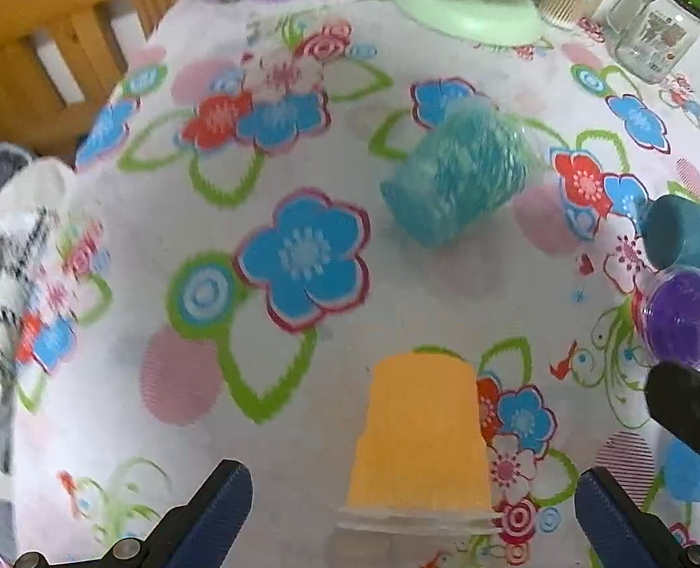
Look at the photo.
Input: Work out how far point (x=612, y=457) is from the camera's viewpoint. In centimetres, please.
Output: Approx. 20.3 cm.
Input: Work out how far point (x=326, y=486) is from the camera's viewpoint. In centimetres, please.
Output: Approx. 20.0 cm.
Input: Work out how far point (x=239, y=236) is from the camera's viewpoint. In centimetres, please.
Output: Approx. 25.7 cm.
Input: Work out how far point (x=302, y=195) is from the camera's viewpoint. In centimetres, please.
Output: Approx. 26.9 cm.
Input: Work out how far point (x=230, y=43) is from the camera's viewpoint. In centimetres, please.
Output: Approx. 34.2 cm.
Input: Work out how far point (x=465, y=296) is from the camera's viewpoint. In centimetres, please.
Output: Approx. 24.4 cm.
